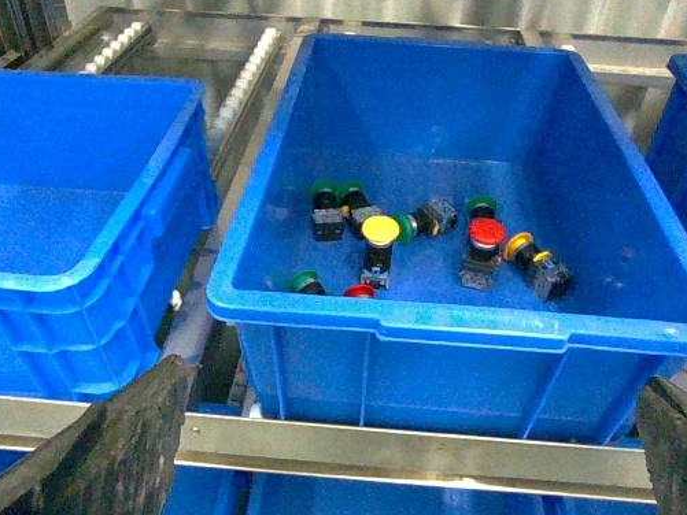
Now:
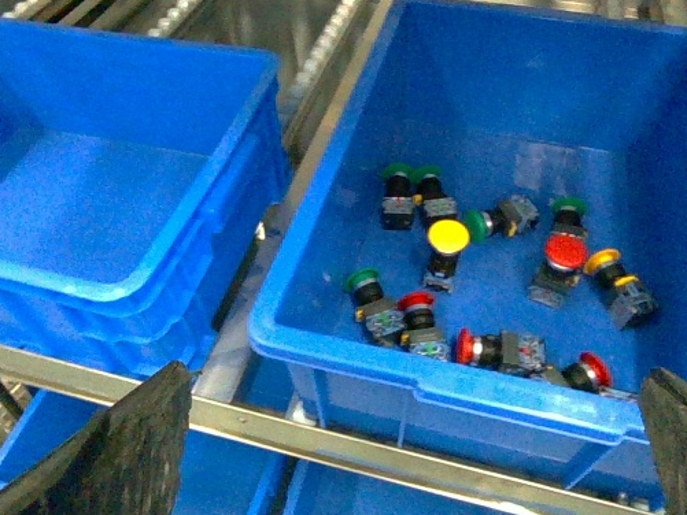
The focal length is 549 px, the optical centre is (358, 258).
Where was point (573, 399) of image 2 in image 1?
[521, 316]
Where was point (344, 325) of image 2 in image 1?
hidden
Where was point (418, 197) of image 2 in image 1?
[346, 208]
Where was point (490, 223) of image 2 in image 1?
[415, 224]
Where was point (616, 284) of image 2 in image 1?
[534, 260]
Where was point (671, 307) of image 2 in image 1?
[582, 276]
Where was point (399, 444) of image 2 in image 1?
[360, 425]
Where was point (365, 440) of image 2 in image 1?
[327, 424]
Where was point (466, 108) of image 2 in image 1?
[378, 134]
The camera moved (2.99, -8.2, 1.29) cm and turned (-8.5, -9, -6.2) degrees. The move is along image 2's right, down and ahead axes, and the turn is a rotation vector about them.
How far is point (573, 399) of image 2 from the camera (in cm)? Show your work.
Same point in image 1: (521, 316)
Lens distortion: small
Without the rotation = (521, 316) rotated by (8.5, 9, 6.2) degrees = (615, 258)
Disparity in y = 258 − 399 = -141 px
Pixels from centre = 258 − 258 = 0 px
Depth = (focal length × move down − pixels from centre × move ahead) / disparity = (549 × (-8.2) − 0 × 1.29) / (-141) = (-4501.8 − 0) / (-141) = -4501.8 / (-141) = 31.9 cm
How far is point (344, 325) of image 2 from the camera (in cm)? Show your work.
Same point in image 1: hidden, so can't triangulate
Depth by eye ≈ 54.3 cm
